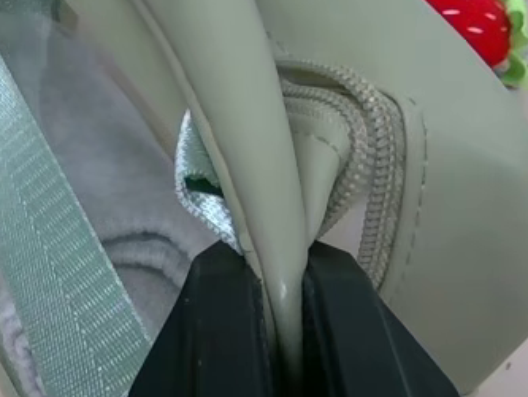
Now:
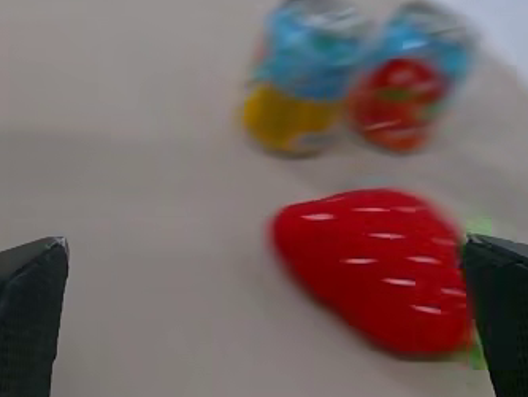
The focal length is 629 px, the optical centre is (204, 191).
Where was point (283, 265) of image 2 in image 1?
hidden
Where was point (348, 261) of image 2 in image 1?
hidden
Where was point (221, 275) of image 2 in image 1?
hidden
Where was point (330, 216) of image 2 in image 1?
out of view
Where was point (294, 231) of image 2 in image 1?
out of view
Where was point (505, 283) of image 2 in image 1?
on the gripper
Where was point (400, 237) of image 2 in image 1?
out of view
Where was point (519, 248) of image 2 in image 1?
on the gripper
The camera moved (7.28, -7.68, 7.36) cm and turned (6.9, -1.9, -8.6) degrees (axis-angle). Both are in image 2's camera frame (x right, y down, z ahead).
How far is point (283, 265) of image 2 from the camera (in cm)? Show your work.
Match in image 1: hidden, so can't triangulate
Estimated depth ≈ 30.8 cm
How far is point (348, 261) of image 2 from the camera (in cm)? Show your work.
Match in image 1: hidden, so can't triangulate
Estimated depth ≈ 29.1 cm
